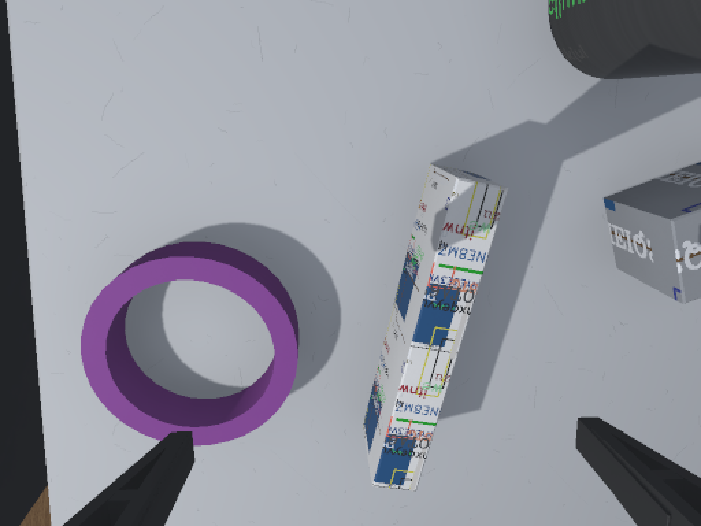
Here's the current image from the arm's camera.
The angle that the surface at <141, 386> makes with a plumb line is 0 deg.
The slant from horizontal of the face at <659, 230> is 90 deg.
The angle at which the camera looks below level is 71 deg.
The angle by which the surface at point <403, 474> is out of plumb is 90 deg.
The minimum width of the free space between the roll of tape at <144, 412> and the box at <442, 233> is 0.044 metres.
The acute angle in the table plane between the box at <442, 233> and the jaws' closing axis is 77 deg.
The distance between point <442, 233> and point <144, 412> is 0.163 metres.
